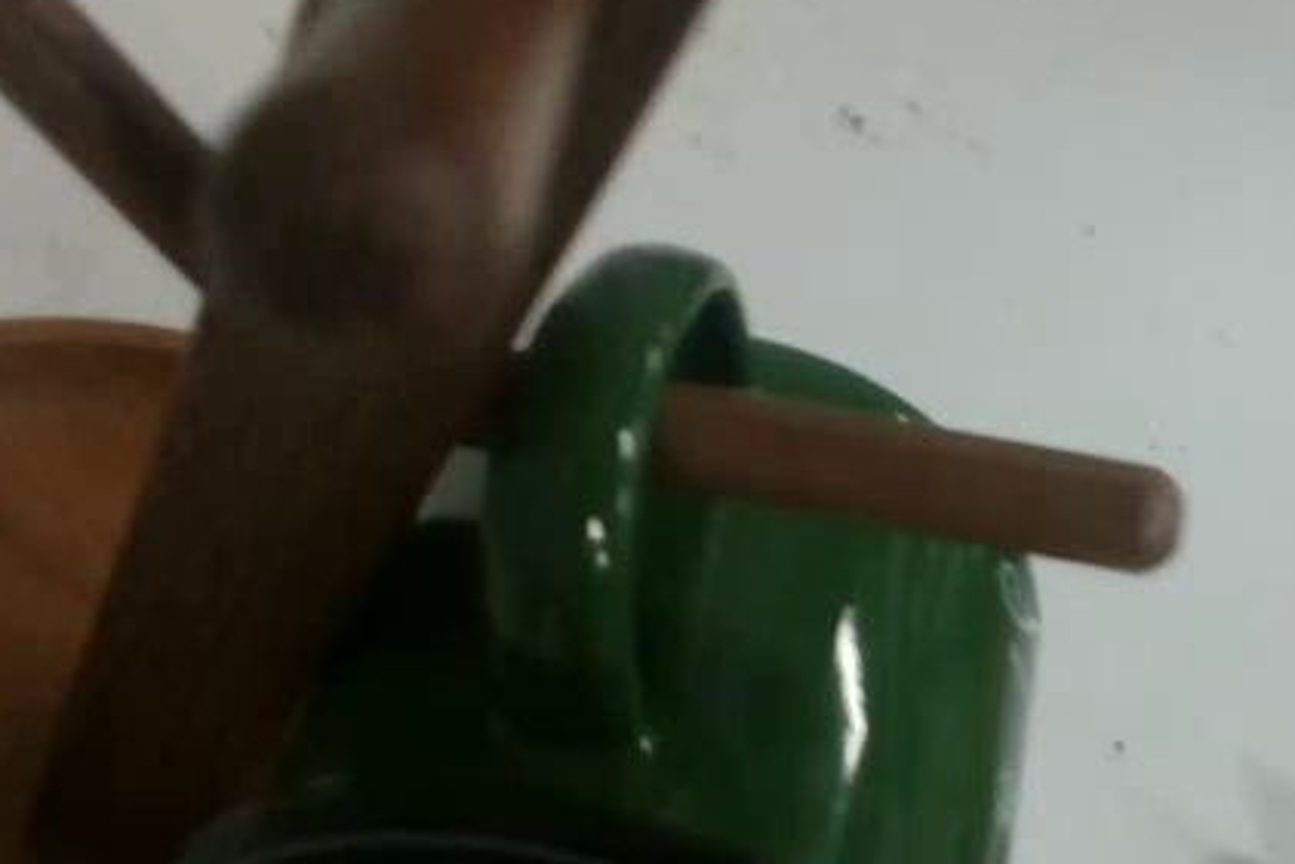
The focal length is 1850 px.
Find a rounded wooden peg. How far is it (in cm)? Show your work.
Position in the image: (912, 478)
Opposite edges: (663, 430), (1183, 528)
Size in pixels = sqrt((1183 - 663)**2 + (528 - 430)**2) = 529 px
Physical size ~ 4.6 cm
Depth = focal length * physical size / size in pixels = 1850 * 4.6 / 529 = 16.1 cm
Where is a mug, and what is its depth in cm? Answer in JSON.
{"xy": [785, 674], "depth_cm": 18.2}
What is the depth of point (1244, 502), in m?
0.417
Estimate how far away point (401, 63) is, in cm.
7.0
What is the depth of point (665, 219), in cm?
37.1
